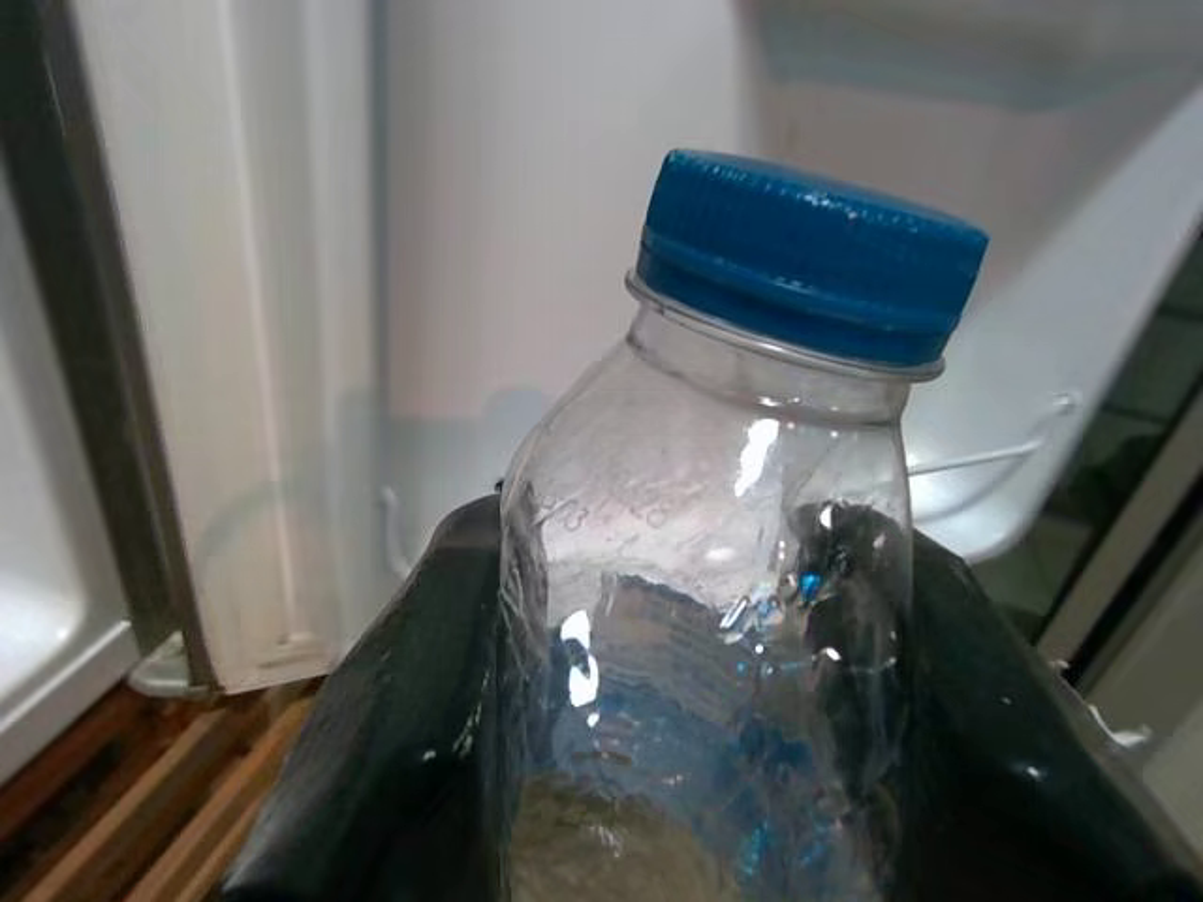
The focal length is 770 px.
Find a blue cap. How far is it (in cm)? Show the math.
Location: (809, 262)
Endpoints: (648, 216), (963, 304)
Apparent size = √((963 - 648)² + (304 - 216)²) = 327 px
Physical size ≈ 2.9 cm
Depth = focal length · physical size / apparent size = 770 · 2.9 / 327 = 6.8 cm
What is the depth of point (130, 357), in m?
0.200
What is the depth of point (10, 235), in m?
0.195
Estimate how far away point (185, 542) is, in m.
0.231
